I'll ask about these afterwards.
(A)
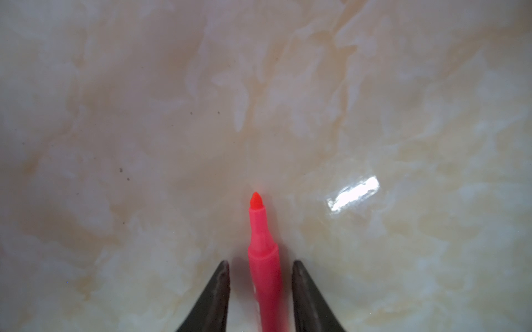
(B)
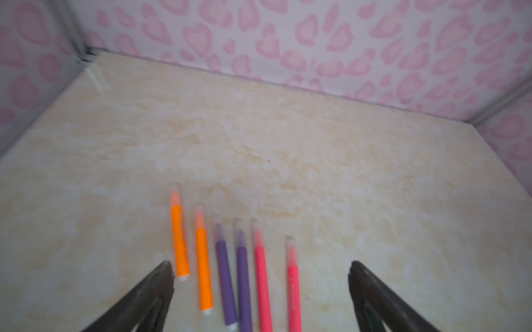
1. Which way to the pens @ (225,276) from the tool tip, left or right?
left
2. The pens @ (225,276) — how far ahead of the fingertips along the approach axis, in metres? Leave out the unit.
0.096
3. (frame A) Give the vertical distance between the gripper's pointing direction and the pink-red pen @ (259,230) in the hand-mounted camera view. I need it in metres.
up by 0.022
